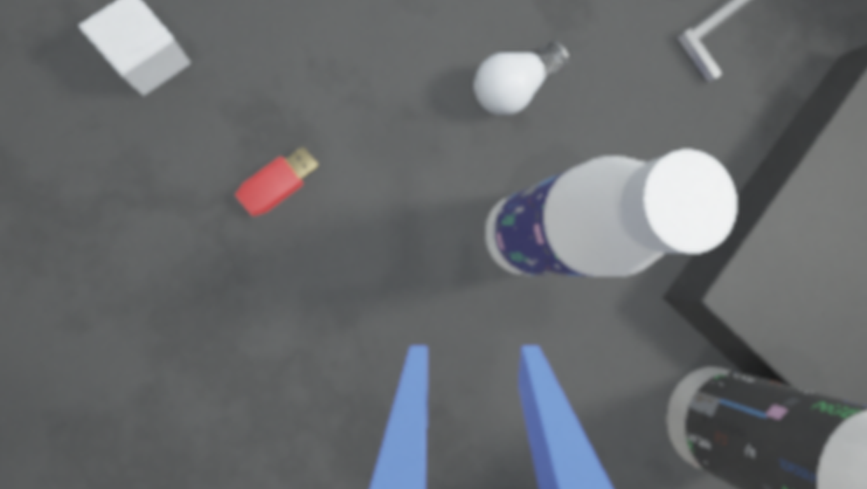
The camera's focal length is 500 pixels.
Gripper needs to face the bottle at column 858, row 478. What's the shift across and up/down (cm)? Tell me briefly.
14.7 centimeters right and 7.6 centimeters down, then it's aligned.

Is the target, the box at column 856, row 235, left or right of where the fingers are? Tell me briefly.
I'm going with right.

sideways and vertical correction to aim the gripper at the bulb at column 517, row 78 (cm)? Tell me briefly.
Needs 3.3 centimeters right and 4.4 centimeters up to point at the bulb at column 517, row 78.

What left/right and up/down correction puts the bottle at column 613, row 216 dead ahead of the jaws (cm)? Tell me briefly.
About 4.9 centimeters right and 1.9 centimeters up.

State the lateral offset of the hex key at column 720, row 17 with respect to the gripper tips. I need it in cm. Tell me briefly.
Looks like 16.5 centimeters right.

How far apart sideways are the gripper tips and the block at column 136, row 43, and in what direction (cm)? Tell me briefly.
My estimate is 14.3 centimeters left.

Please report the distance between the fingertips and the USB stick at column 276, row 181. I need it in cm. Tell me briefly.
Around 16.2 centimeters, I'd say.

